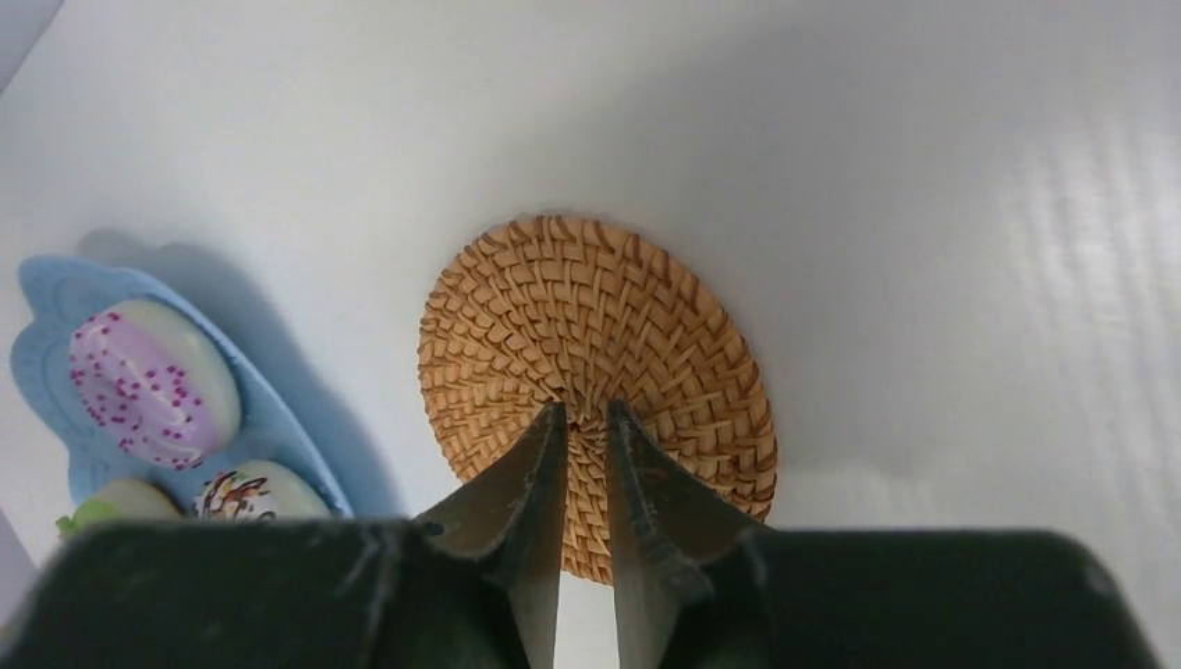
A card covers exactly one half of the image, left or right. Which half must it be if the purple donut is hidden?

left

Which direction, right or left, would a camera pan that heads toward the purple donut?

left

